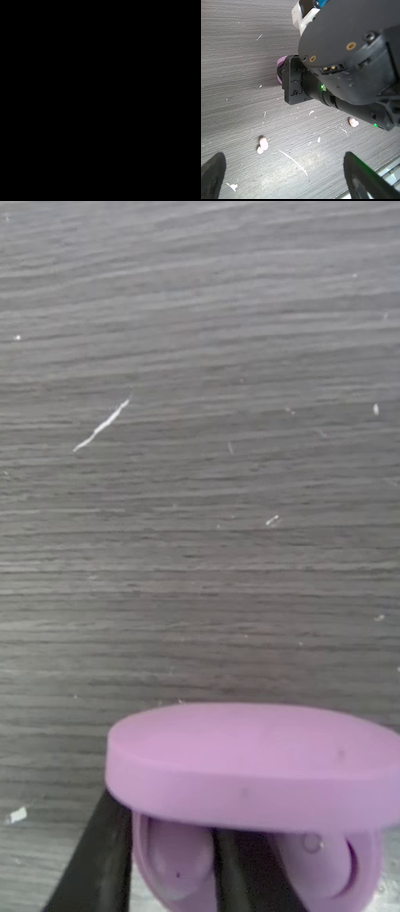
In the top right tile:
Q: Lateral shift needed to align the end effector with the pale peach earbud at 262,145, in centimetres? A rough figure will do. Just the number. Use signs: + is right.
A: -4
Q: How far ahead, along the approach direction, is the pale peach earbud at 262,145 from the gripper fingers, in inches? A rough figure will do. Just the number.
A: 4
